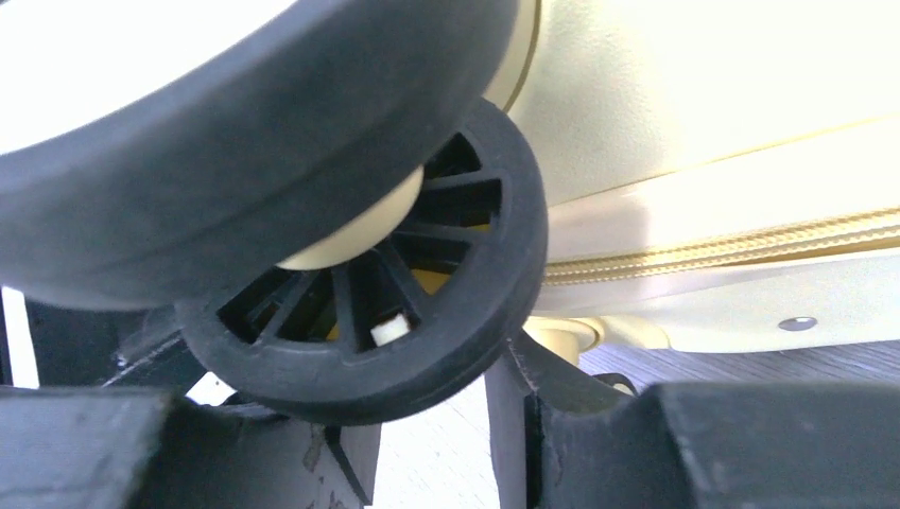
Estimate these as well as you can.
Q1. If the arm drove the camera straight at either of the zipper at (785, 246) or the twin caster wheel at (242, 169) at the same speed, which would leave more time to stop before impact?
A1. the zipper

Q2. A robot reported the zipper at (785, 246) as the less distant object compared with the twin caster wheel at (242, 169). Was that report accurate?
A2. no

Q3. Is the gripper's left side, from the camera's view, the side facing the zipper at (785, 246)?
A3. no

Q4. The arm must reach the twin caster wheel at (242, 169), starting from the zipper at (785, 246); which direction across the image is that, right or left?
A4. left

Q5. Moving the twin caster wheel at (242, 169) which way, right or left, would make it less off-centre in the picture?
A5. right

